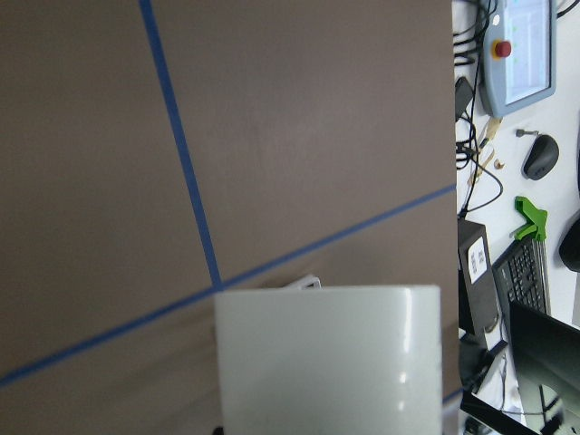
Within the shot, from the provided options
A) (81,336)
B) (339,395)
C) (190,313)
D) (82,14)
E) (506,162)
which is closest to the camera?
(339,395)

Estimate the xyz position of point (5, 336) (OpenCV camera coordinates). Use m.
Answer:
(-0.234, 0.099, 0.342)

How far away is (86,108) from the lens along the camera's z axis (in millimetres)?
338

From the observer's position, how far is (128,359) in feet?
1.332

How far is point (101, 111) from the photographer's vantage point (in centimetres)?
34.5

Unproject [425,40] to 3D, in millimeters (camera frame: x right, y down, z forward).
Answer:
(170, -223, 531)

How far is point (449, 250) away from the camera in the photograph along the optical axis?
2.175 ft

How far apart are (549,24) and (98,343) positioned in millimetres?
947

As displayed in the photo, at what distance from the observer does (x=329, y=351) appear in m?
0.154

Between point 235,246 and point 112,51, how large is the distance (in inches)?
8.41

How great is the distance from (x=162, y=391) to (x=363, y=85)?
404 millimetres

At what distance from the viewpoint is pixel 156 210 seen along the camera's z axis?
1.275ft

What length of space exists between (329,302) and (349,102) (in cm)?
37.0

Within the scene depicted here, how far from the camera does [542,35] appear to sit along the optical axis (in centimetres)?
81.1

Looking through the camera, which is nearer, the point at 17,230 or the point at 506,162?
the point at 17,230

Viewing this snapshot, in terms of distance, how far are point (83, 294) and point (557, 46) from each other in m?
1.002

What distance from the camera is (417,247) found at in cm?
61.6

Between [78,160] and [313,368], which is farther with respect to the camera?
[78,160]

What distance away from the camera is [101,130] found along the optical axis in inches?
13.70

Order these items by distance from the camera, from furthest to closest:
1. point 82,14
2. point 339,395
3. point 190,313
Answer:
point 190,313
point 82,14
point 339,395

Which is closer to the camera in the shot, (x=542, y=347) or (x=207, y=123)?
(x=207, y=123)

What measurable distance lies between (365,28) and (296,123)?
0.457ft

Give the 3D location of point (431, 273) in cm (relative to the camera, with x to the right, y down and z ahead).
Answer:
(21.8, 8.9, 65.0)
